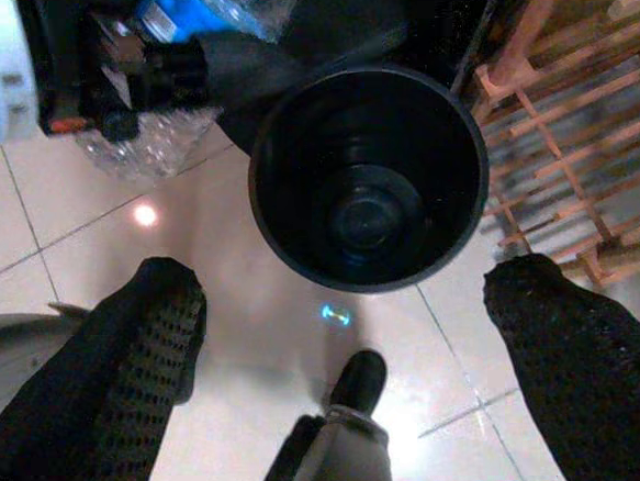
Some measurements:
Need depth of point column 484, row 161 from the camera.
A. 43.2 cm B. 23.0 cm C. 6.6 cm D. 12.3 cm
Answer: A
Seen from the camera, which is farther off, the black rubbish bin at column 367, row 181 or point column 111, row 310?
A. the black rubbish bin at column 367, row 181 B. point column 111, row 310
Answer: A
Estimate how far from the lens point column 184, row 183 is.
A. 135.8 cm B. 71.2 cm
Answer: B
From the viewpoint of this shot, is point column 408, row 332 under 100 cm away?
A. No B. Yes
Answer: B
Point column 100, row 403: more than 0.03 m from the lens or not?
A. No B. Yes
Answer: B
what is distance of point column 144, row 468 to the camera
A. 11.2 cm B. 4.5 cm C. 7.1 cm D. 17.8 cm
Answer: C
